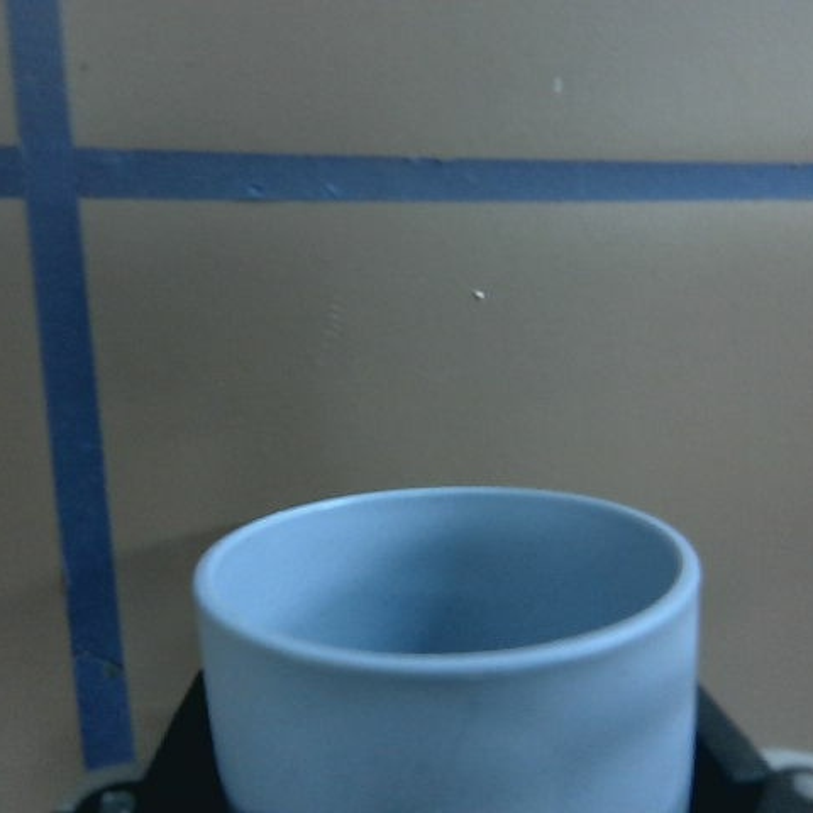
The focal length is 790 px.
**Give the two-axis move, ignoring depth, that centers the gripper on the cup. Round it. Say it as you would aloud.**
one centimetre right, two centimetres up

